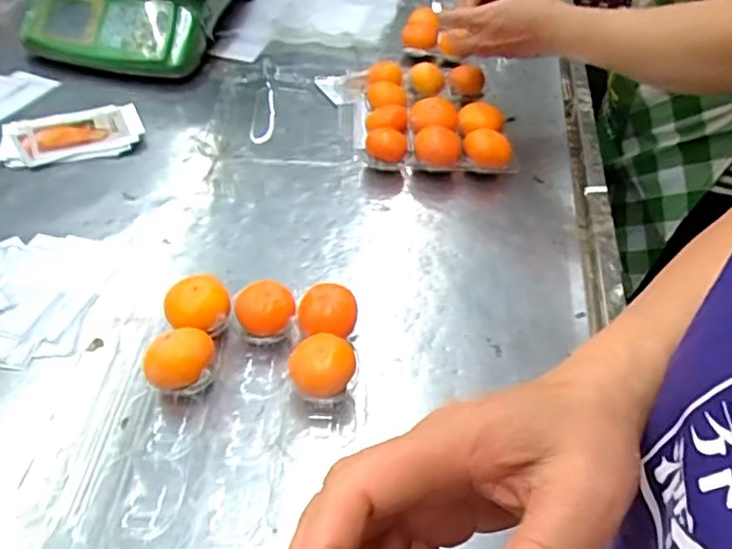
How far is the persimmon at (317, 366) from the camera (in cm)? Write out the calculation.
Edge pixels: (287, 366), (356, 366)
Physical size ~ 5.2 cm
Size in pixels = 356 - 287 = 69 px
Focal length ~ 620 px
Depth = focal length * physical size / size in pixels = 620 * 5.2 / 69 = 46.7 cm
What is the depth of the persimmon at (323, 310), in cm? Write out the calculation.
Edge pixels: (297, 310), (357, 310)
Physical size ~ 5.0 cm
Size in pixels = 357 - 297 = 60 px
Depth = focal length * physical size / size in pixels = 620 * 5.0 / 60 = 51.7 cm
